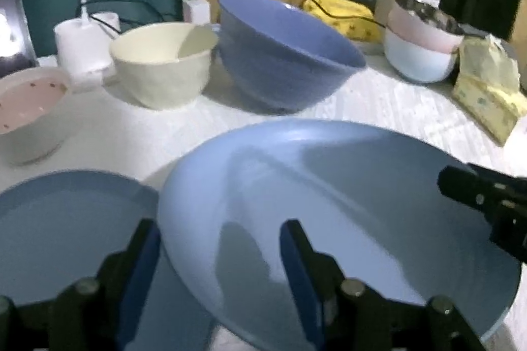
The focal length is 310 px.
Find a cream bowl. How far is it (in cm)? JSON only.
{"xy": [164, 66], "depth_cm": 28.1}
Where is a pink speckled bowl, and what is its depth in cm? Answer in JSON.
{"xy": [17, 107], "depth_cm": 29.8}
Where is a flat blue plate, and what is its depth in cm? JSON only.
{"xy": [42, 254], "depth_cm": 19.2}
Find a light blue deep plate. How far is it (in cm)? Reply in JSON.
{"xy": [347, 209], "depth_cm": 18.7}
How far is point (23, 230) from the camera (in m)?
0.201
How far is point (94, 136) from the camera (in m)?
0.300
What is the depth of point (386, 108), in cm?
34.1
